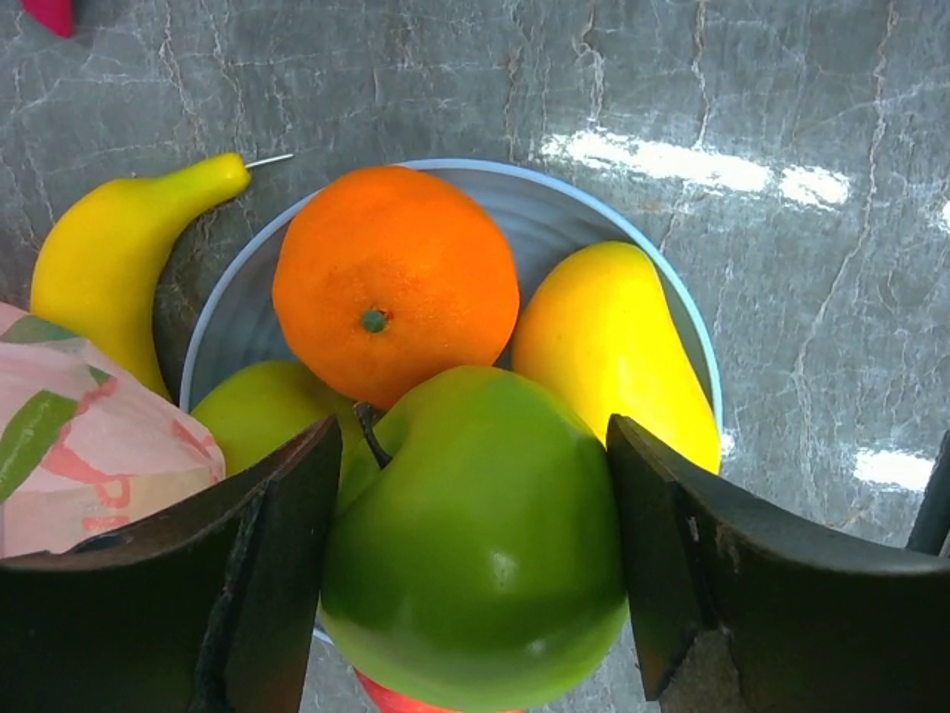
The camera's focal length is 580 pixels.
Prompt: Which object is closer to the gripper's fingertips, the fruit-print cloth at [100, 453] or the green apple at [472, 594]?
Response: the green apple

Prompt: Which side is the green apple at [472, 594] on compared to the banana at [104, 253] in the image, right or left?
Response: right

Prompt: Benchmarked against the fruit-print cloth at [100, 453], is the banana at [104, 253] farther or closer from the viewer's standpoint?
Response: farther

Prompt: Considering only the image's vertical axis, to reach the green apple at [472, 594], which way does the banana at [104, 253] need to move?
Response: down

